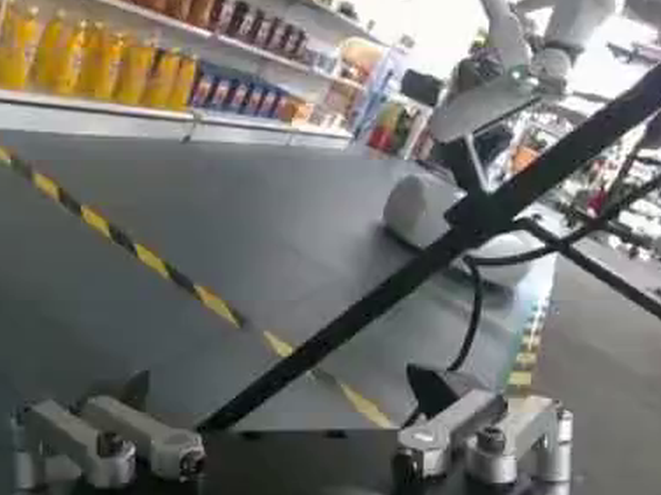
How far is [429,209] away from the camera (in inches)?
90.60

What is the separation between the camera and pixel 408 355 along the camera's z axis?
1.263 meters

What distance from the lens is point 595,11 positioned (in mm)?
2175

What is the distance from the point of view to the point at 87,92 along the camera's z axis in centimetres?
191.8

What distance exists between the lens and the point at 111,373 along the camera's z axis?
0.777 meters

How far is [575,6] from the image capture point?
7.158 ft

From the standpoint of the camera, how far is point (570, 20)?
87.38 inches

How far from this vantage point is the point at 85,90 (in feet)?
6.277
